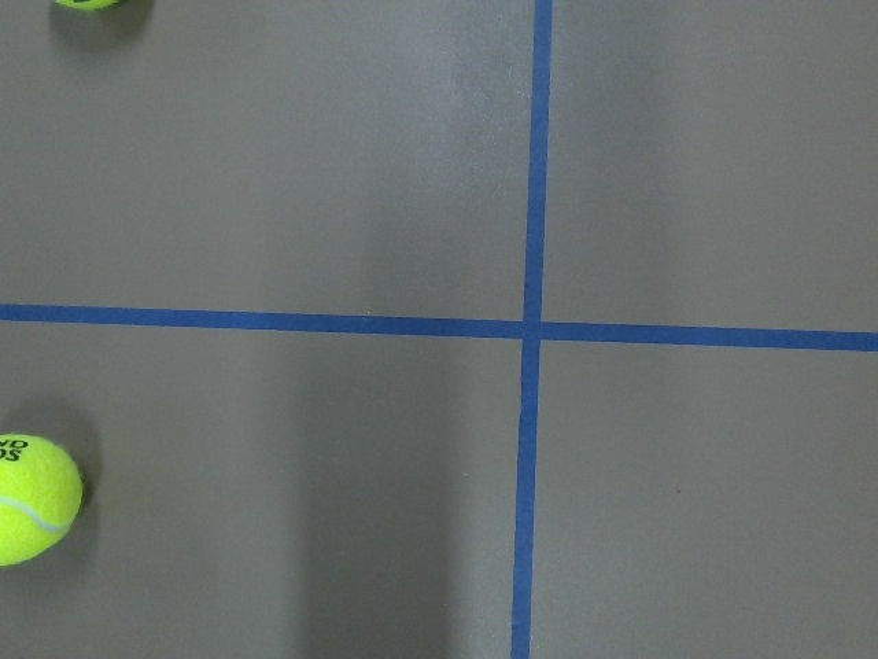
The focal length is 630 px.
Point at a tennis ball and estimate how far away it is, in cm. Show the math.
Position in the image: (41, 481)
Opposite edges: (41, 438), (41, 552)
Apparent span = 552 - 438 = 114 px
Physical span: about 5.9 cm
Distance from the camera = focal length * physical span / apparent span = 630 * 5.9 / 114 = 32.6 cm
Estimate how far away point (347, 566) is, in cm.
35.6
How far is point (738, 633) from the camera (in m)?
0.335
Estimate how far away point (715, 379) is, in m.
0.344
